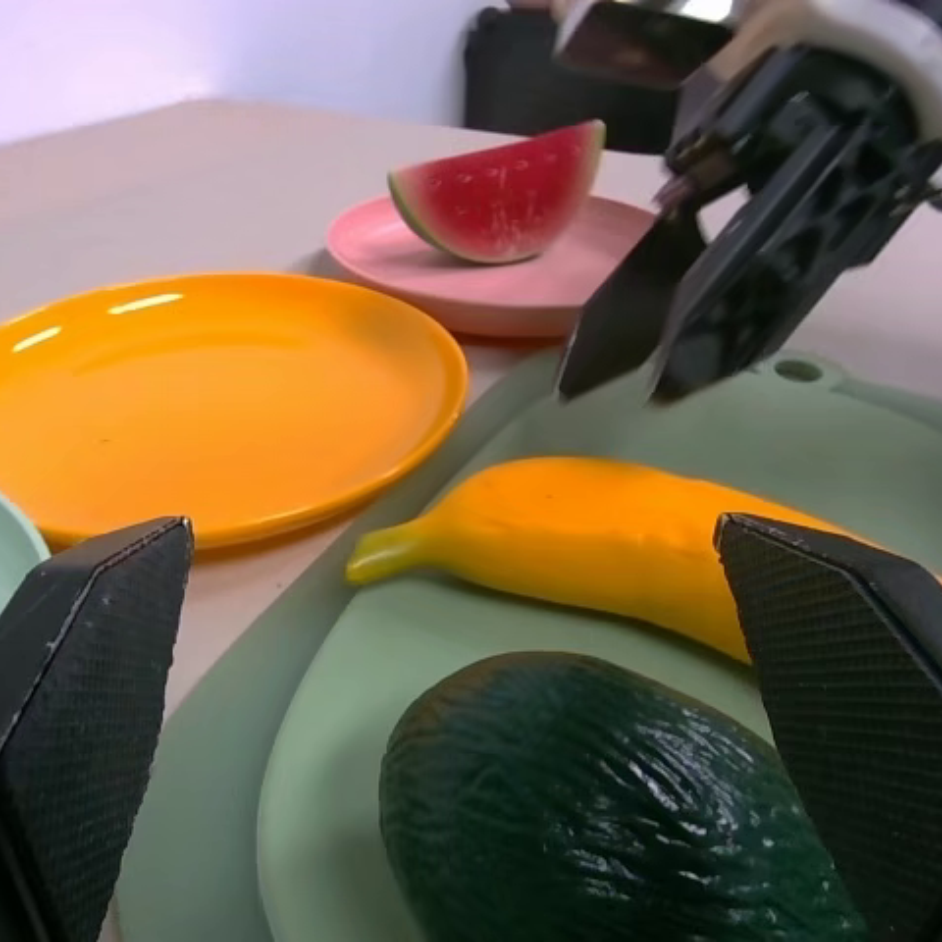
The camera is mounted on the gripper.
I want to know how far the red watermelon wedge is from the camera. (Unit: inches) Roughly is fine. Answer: 15
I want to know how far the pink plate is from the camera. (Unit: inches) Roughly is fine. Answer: 17
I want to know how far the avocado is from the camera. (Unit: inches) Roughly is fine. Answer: 4
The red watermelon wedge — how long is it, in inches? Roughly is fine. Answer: 4
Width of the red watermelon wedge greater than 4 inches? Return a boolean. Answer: False
